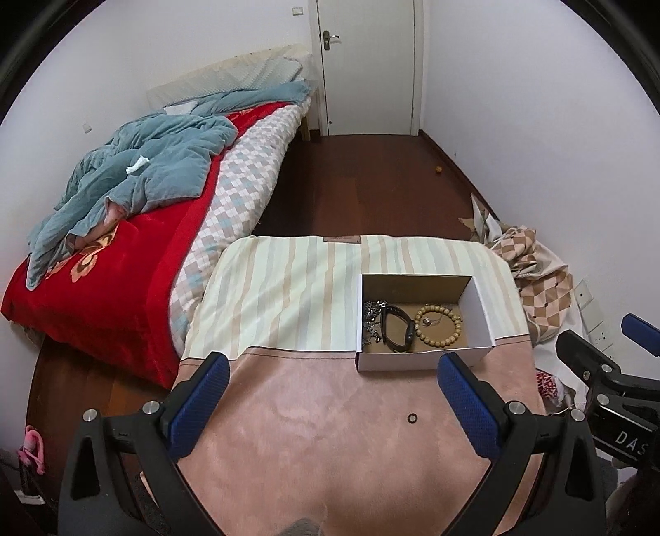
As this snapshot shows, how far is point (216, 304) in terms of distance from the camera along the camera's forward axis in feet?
1.366

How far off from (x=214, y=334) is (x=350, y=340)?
0.222m

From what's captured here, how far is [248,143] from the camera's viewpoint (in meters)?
0.839

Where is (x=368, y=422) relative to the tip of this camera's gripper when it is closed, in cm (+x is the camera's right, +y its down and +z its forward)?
(4.8, 15.3, 16.1)

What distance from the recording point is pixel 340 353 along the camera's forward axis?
1.178 feet

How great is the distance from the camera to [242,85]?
1.561m

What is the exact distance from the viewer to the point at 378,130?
6.843 ft

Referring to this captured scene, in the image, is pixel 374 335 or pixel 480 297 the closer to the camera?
pixel 480 297

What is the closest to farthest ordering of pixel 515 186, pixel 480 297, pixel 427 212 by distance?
pixel 480 297, pixel 515 186, pixel 427 212

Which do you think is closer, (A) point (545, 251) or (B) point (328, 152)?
(A) point (545, 251)

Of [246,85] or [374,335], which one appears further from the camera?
[246,85]

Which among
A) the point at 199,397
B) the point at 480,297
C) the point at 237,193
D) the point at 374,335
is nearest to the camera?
the point at 199,397

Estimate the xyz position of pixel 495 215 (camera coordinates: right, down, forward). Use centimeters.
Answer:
(90.1, -35.4, 115.5)

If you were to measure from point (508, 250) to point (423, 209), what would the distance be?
71.3 centimetres

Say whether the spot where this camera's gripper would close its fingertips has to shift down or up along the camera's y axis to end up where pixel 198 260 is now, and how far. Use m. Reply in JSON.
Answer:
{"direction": "up", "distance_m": 0.073}

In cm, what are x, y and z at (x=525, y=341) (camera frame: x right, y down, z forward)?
(33.6, 10.8, 33.5)

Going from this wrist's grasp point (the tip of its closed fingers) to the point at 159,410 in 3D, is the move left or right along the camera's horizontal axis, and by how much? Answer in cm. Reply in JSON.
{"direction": "left", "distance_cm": 5.8}

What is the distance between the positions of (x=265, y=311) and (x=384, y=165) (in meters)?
1.615

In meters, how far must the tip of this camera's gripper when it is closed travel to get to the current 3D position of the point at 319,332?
0.255

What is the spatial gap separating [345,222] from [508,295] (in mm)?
972

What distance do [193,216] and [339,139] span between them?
1931 mm

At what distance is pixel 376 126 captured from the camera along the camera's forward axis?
6.722 ft

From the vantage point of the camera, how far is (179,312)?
39.6 cm

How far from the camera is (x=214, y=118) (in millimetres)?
795

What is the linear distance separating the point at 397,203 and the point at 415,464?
1.317 metres

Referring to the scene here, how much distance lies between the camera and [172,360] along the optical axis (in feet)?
1.343

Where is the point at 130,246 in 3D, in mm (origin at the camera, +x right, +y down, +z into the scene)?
(-486, -80, 467)
